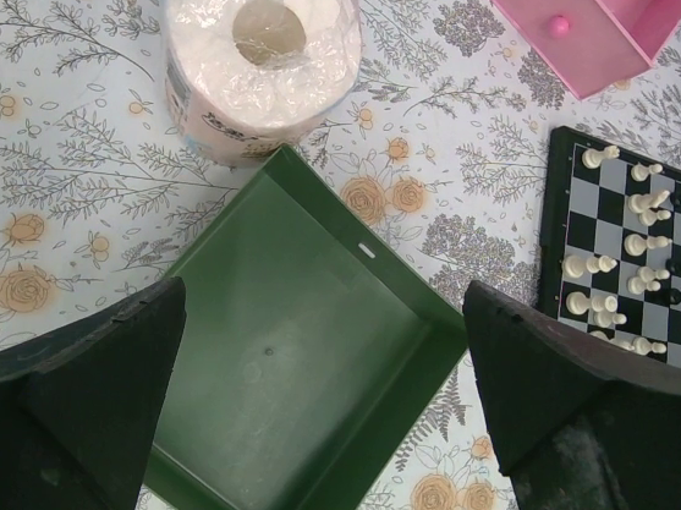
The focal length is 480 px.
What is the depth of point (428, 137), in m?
0.40
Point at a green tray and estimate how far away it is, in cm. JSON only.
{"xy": [318, 349], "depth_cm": 34.9}
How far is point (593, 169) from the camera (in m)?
0.43
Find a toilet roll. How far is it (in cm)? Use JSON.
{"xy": [264, 25], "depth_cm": 26.0}
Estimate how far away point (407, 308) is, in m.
0.37
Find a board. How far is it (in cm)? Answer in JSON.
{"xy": [587, 217], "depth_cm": 42.5}
